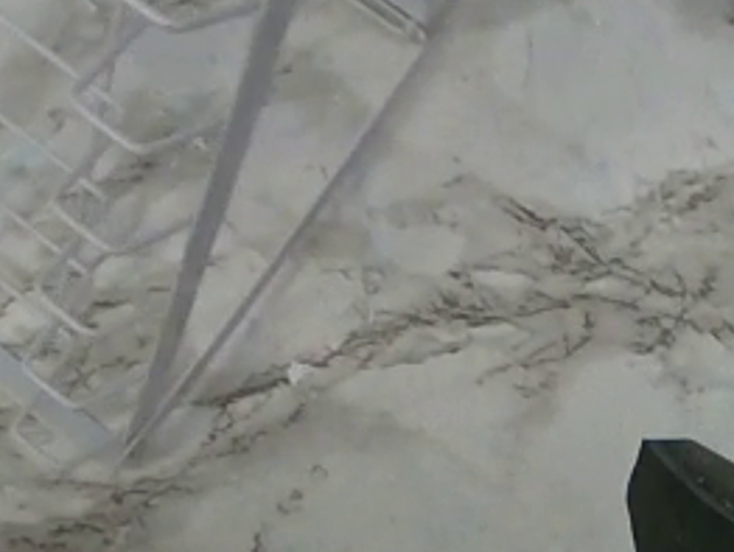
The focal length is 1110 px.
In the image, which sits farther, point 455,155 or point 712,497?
point 455,155

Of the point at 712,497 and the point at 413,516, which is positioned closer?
the point at 712,497

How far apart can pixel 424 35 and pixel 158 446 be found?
178mm

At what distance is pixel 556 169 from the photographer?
1.255ft

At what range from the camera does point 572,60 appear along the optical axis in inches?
15.06

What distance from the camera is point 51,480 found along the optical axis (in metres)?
0.41

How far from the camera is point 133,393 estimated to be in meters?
0.41

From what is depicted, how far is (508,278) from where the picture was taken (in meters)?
0.39

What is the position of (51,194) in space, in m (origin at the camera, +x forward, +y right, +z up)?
(0.418, -0.119, 0.030)

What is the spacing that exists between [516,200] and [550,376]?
0.06 m

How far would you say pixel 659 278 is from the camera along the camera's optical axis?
0.38 metres

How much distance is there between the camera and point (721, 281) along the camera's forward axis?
1.218ft

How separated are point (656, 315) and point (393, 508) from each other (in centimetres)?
11.4

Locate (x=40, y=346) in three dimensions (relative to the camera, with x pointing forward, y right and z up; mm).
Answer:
(417, -124, -27)

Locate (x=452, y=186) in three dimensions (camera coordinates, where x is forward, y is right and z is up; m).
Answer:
(0.389, 0.030, 0.031)

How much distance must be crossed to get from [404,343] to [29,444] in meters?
0.15

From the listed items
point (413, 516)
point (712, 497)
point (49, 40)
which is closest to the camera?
point (712, 497)

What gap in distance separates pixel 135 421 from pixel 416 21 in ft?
0.58

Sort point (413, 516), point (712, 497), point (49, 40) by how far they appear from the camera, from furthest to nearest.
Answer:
1. point (49, 40)
2. point (413, 516)
3. point (712, 497)

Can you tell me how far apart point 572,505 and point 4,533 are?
0.21 meters

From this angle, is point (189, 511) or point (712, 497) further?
point (189, 511)

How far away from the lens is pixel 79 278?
41.5 centimetres

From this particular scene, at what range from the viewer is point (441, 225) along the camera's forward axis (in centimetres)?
38.9
